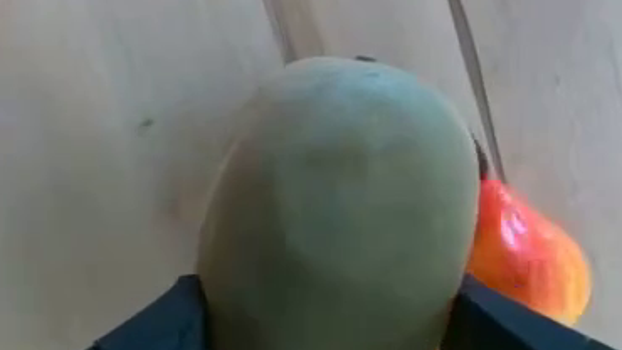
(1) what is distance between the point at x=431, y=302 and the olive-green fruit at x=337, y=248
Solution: 1.8 cm
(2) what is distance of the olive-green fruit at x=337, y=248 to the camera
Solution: 8.4 cm
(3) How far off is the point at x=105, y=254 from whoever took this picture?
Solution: 12.0 cm
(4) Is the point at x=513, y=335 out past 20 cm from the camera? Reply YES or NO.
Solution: NO
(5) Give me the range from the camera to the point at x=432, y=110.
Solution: 8.8 cm
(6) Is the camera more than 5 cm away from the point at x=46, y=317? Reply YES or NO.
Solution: YES
